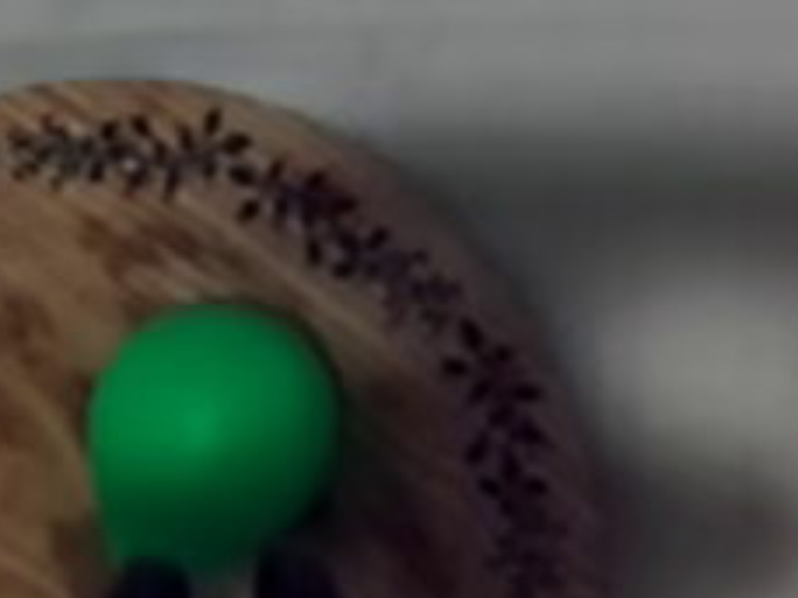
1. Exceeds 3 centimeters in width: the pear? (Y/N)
Y
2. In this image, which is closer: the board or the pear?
The pear
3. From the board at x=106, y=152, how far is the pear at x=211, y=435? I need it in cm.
10.8 centimeters
